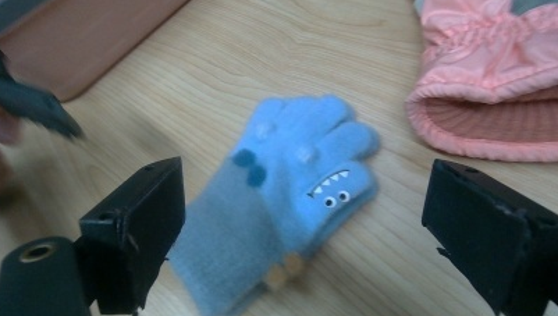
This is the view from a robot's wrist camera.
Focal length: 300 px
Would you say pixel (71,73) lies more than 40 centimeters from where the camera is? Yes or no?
no

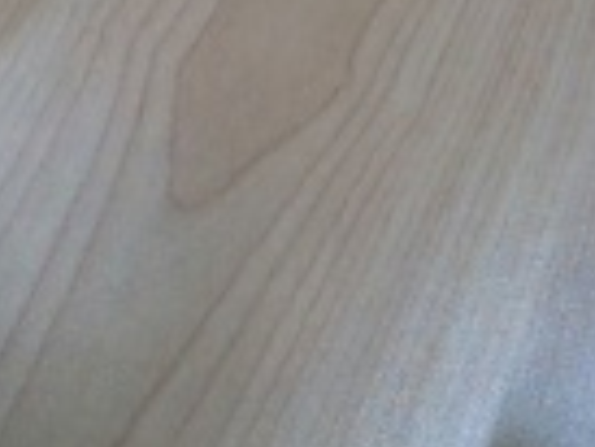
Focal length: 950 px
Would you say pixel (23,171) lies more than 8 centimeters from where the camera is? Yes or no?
yes

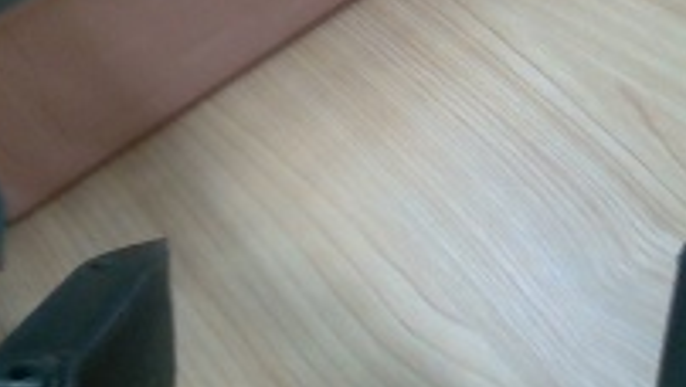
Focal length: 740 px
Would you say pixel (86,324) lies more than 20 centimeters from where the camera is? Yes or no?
no

